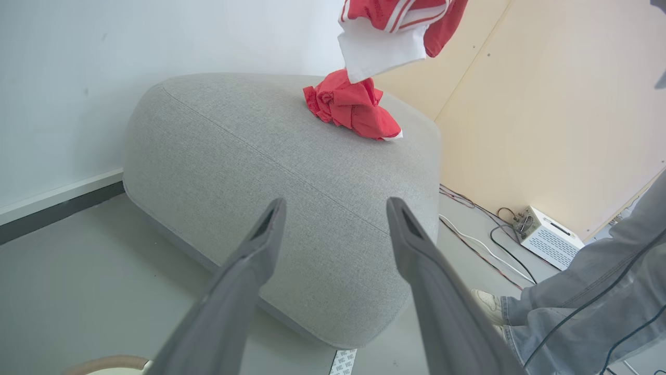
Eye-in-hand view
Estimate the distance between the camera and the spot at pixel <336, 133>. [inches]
17.4

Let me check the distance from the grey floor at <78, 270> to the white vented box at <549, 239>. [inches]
67.1

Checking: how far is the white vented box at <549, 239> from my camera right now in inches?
47.7

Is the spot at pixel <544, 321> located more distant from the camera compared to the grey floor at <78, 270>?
yes

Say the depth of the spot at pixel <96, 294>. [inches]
15.1

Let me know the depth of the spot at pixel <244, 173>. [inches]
13.9

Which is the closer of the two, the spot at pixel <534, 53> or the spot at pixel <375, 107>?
spot at pixel <375, 107>

